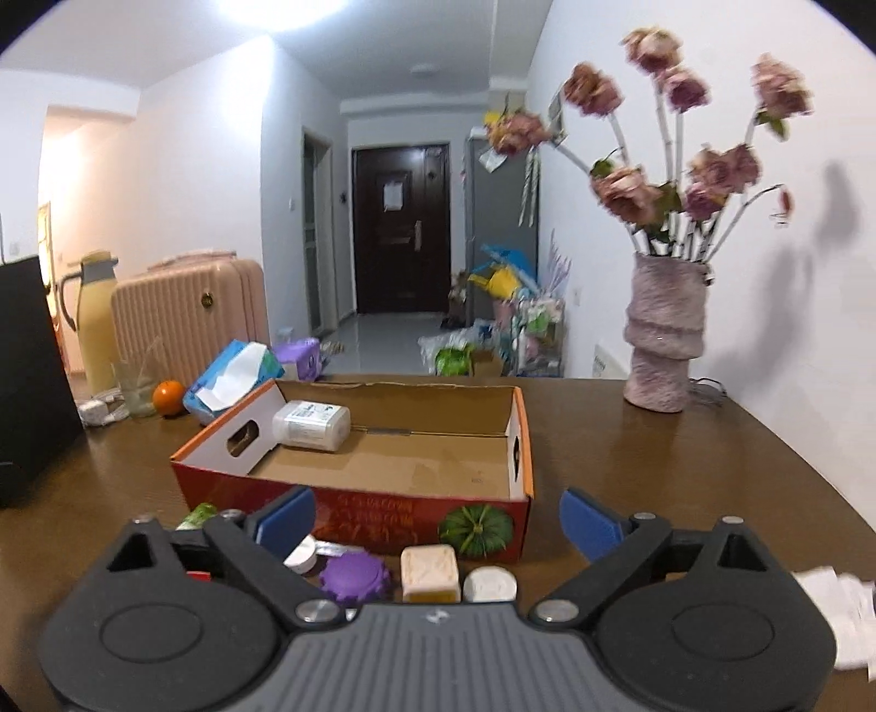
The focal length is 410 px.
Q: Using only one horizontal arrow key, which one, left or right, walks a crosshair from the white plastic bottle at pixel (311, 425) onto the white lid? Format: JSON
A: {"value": "right"}
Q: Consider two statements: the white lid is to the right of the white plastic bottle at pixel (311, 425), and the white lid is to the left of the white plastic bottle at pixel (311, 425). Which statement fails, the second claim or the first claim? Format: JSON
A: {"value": "the second claim"}
